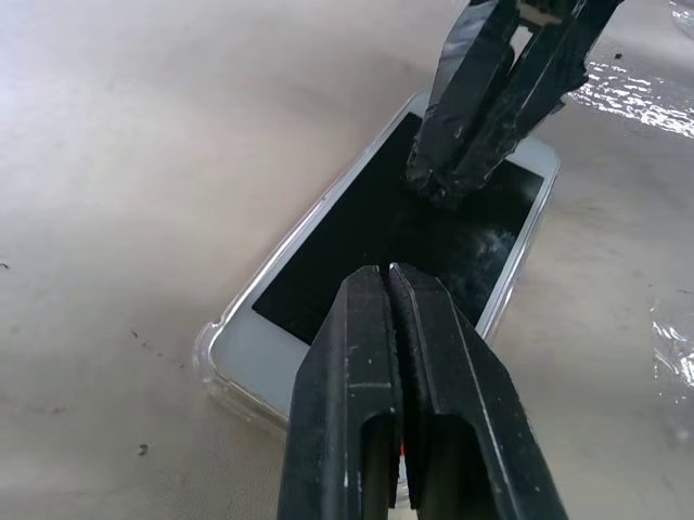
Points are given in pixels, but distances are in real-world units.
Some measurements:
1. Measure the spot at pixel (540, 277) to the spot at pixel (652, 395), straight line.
~4.5 cm
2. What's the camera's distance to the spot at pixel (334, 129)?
~15.5 cm
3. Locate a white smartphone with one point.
(358, 249)
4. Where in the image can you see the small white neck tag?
not visible
